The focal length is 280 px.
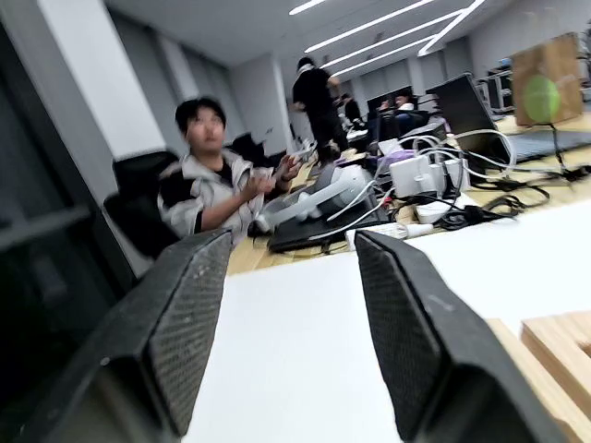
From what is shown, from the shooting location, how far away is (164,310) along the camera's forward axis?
0.057 m

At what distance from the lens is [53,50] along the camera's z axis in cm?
116.6

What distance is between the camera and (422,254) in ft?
0.244

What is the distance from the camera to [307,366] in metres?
0.276

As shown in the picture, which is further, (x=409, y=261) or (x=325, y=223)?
(x=325, y=223)

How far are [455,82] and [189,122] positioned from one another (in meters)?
0.869

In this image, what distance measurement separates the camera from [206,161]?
3.489ft

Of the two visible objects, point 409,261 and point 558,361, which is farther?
point 558,361

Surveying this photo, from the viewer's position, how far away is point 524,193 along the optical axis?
20.61 inches

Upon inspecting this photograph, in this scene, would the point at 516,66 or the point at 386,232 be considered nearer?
the point at 386,232

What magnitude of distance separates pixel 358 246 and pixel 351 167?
0.602 meters

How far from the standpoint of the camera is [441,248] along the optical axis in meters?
0.409

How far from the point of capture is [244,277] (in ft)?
1.697

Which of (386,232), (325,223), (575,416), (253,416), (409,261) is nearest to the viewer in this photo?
(409,261)

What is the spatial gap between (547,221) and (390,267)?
0.458m

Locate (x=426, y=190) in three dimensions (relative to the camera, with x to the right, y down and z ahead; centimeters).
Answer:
(26.6, -7.9, 56.6)

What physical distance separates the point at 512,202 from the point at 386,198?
24.0 centimetres

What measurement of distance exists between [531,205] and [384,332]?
544mm

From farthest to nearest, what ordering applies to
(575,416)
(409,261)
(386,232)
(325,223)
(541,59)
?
(541,59) > (325,223) > (386,232) > (575,416) > (409,261)

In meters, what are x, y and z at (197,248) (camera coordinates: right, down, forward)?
(-0.026, 0.005, 0.075)

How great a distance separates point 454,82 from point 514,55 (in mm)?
568

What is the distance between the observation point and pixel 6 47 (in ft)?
3.790

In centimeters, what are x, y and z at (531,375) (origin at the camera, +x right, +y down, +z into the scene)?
(15.3, 9.4, 18.0)
